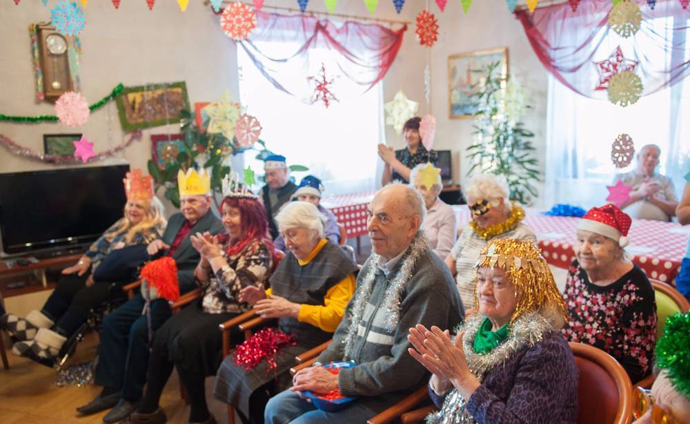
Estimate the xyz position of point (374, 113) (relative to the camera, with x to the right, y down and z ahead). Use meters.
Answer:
(0.36, -1.21, 6.93)

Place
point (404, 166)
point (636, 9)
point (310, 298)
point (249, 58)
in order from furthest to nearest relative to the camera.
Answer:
point (249, 58) > point (404, 166) > point (636, 9) > point (310, 298)

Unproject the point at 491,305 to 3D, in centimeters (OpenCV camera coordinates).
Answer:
(44, 28, 169)

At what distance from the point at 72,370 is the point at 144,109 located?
246 centimetres

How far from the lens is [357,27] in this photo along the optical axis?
6.44m

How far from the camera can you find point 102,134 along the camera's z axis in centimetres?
504

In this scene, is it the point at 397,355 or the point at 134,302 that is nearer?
the point at 397,355

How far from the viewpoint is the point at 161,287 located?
3.27 m

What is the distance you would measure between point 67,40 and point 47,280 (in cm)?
201

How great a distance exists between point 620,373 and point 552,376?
0.87 ft

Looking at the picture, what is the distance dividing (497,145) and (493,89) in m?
0.65

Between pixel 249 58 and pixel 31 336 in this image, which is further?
pixel 249 58

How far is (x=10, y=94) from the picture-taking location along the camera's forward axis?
4574 mm

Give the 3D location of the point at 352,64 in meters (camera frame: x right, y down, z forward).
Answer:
(0.09, -1.69, 6.45)

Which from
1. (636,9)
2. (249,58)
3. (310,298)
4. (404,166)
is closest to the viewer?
(310,298)

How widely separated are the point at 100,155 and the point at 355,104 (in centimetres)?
297

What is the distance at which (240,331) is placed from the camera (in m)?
2.99

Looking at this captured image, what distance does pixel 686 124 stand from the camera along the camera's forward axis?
526cm

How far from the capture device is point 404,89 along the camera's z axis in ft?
23.7

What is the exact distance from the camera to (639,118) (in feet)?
18.5

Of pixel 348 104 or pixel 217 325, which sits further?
pixel 348 104

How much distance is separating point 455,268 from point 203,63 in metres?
3.59

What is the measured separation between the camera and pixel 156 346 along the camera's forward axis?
3.07 meters
